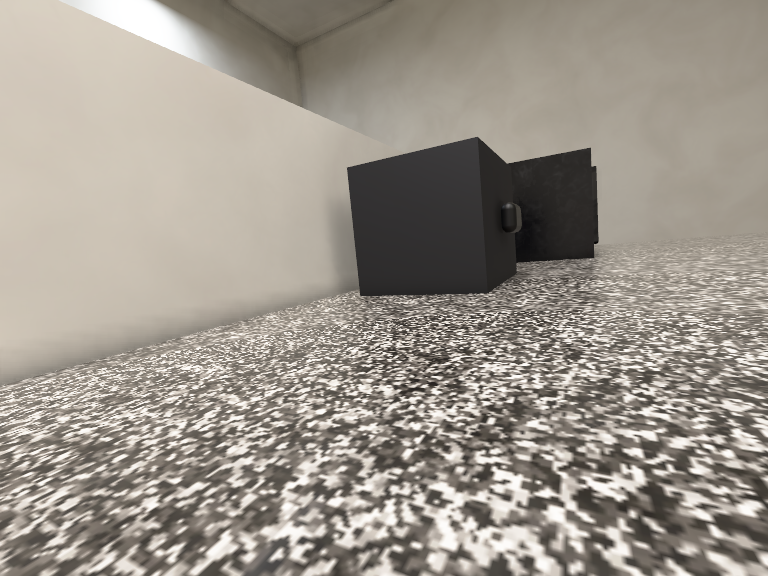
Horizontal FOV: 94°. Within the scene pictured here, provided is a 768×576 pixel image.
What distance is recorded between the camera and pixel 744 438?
0.490 ft

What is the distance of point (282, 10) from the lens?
297.2 cm

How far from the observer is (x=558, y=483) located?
133 millimetres

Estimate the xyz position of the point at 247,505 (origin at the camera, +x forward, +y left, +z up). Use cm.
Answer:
(13.8, 5.3, -8.4)

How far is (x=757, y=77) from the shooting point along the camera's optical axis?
2.043 meters

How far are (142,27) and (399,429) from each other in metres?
3.105

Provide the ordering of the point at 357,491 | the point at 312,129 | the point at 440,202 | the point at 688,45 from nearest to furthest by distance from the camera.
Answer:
the point at 357,491
the point at 440,202
the point at 312,129
the point at 688,45

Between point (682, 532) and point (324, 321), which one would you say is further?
point (324, 321)

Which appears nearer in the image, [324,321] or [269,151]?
[324,321]

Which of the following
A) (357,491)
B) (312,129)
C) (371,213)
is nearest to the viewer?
(357,491)

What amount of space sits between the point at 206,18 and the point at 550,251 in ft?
9.973

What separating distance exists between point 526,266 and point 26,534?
1092mm

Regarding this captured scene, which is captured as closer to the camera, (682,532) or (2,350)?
(682,532)

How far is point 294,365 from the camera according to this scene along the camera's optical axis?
310 mm

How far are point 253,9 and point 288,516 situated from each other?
3812 millimetres

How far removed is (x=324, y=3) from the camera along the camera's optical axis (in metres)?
2.937

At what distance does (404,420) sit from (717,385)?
0.176 meters

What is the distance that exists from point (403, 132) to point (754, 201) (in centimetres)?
241.1

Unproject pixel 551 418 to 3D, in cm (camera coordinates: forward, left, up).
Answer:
(18.0, -8.5, -6.6)

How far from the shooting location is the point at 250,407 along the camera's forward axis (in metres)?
0.230

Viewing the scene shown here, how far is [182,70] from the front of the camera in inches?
19.71

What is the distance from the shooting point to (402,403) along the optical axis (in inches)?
8.43

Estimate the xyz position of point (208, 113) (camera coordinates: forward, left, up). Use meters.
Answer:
(0.534, 0.263, 0.262)
